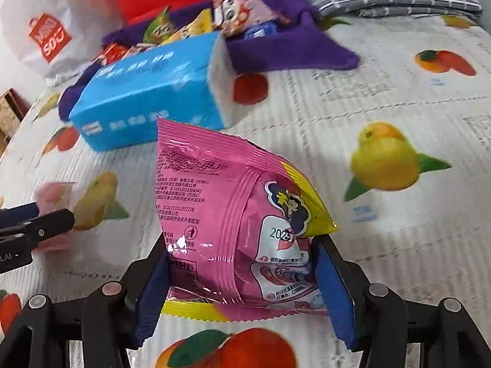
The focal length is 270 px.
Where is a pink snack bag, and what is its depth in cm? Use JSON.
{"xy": [238, 213], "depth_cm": 9.6}
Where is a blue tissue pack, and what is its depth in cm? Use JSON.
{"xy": [183, 80], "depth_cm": 19.4}
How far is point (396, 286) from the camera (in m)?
0.121
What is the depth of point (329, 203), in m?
0.163
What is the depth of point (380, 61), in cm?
24.0
